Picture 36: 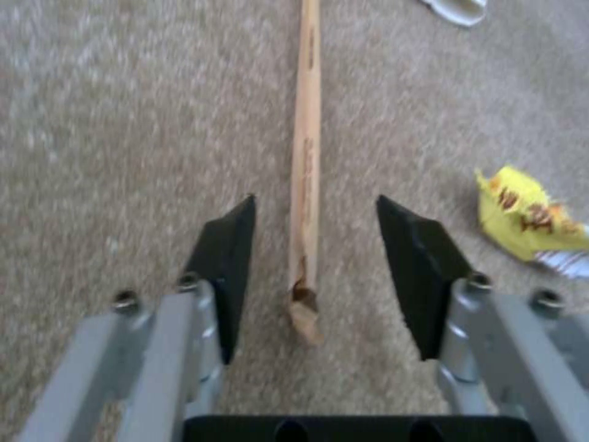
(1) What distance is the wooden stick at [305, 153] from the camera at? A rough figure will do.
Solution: 17cm
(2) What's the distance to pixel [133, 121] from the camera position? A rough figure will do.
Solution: 16cm
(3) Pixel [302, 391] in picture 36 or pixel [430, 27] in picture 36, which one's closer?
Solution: pixel [302, 391] in picture 36
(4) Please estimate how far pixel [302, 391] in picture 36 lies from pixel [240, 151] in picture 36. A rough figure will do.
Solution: 10cm
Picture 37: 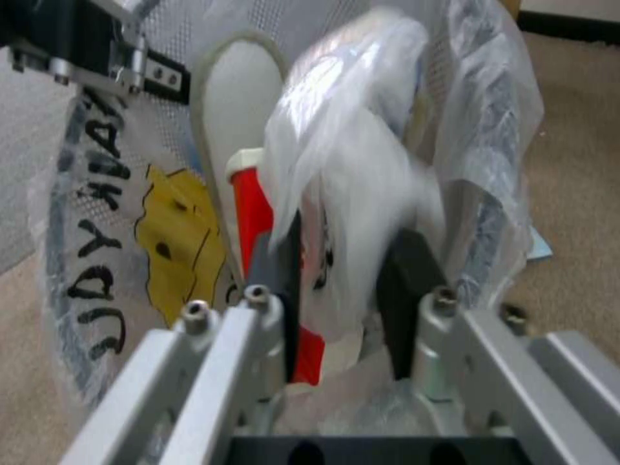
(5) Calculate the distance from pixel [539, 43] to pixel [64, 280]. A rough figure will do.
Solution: 128cm
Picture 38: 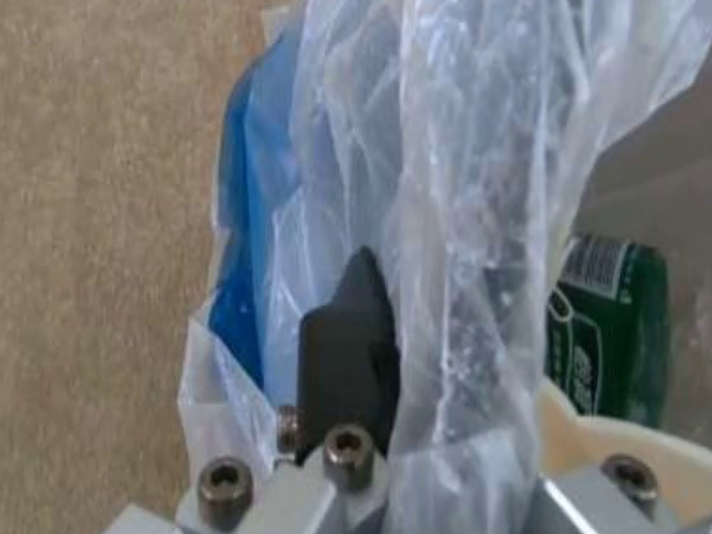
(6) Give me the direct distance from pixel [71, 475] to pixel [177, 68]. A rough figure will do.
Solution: 27cm
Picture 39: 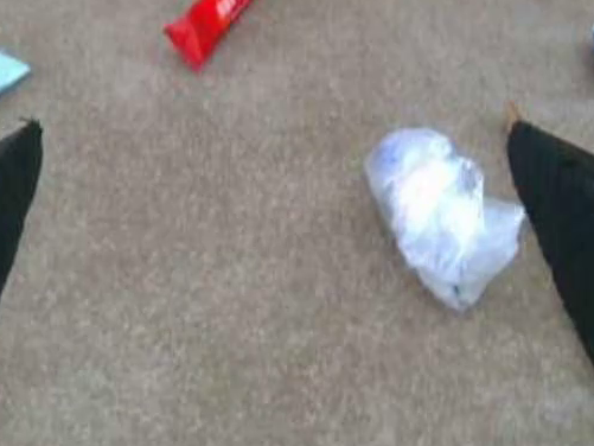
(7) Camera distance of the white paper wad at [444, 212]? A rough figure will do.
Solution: 42cm
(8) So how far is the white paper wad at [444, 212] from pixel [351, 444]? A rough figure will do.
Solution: 14cm
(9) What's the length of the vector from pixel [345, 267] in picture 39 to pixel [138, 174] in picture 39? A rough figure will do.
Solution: 19cm
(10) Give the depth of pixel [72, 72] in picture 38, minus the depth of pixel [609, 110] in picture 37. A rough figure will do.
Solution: -23cm
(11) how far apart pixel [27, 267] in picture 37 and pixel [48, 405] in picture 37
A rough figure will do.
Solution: 30cm
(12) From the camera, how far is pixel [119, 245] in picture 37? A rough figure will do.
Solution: 18cm
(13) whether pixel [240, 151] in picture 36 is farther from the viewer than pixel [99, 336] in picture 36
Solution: yes
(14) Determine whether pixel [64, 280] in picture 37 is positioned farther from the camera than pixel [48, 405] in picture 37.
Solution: no
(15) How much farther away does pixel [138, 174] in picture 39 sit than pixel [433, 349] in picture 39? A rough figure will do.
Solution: 7cm
